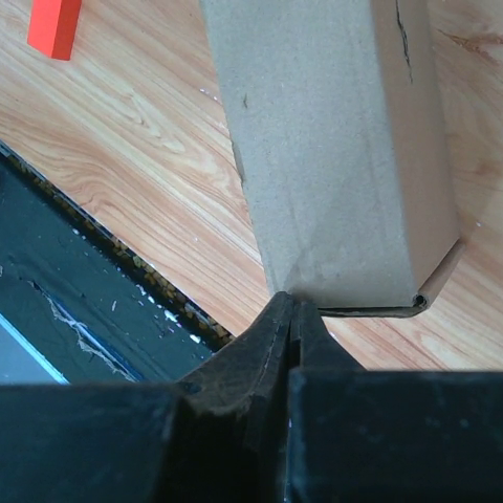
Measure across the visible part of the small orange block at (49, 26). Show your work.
Physical size ≈ 2.7 cm
Edge pixels: (30, 23), (75, 30)
Size in pixels = sqrt((75 - 30)^2 + (30 - 23)^2) = 46 px
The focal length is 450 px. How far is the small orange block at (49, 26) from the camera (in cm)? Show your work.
Depth = focal length * physical size / size in pixels = 450 * 2.7 / 46 = 26.4 cm
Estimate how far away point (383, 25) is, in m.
0.12
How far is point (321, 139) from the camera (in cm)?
13.1
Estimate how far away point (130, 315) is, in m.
0.31
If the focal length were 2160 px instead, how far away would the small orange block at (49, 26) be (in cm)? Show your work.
Depth = focal length * physical size / size in pixels = 2160 * 2.7 / 46 = 126.8 cm
